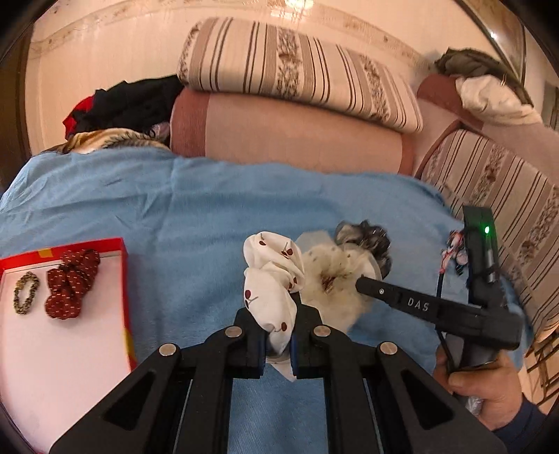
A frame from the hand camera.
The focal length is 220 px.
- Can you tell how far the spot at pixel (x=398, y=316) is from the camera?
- 24.8 cm
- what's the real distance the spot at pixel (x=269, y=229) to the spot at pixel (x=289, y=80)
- 36.4 cm
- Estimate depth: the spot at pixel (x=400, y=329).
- 23.2 cm
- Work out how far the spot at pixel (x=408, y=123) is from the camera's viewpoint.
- 51.6 cm
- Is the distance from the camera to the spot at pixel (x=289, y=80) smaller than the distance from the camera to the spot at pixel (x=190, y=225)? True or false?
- false
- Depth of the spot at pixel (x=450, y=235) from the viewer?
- 43.4 cm
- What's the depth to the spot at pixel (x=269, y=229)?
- 32.2 cm
